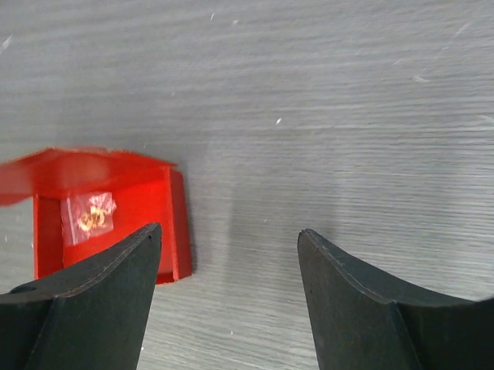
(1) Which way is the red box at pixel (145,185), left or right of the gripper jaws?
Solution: left
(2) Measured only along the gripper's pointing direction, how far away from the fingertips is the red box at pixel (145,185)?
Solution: roughly 9.2 cm
